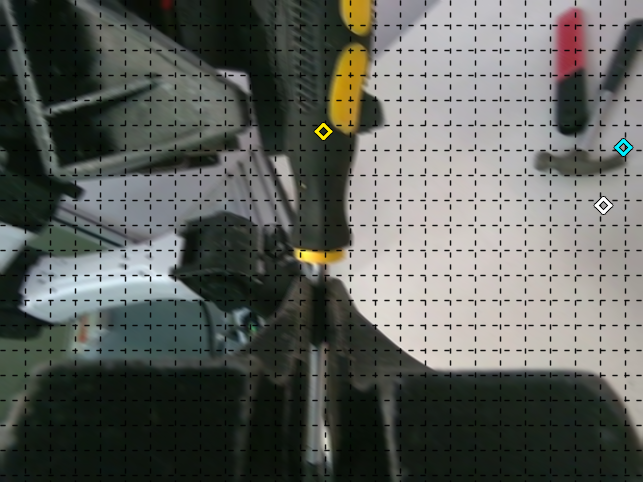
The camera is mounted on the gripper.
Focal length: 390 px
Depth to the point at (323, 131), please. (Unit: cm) Looks like 11.2 cm.
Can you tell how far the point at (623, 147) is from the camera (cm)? It's 32.7 cm away.
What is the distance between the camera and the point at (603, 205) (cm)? I'd say 31.7 cm.
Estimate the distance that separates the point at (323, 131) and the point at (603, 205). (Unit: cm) About 30.7 cm, straight-line.
